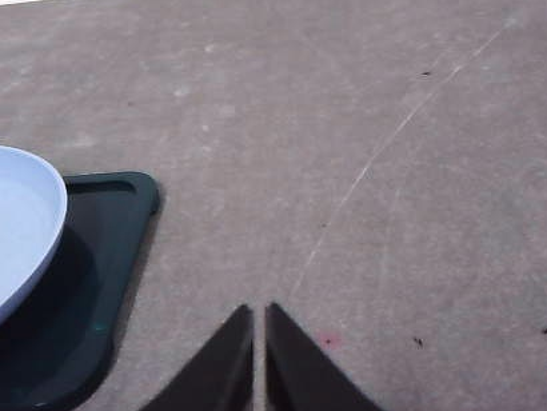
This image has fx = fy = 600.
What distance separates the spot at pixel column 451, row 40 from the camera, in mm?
Around 487 mm
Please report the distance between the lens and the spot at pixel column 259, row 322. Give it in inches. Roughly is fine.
Around 10 in
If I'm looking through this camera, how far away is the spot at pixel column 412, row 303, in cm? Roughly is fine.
Around 27 cm
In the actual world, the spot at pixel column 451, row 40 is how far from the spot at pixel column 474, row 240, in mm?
Around 244 mm
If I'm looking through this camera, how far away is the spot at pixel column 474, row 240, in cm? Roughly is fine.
Around 30 cm
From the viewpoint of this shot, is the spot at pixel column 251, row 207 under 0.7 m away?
Yes
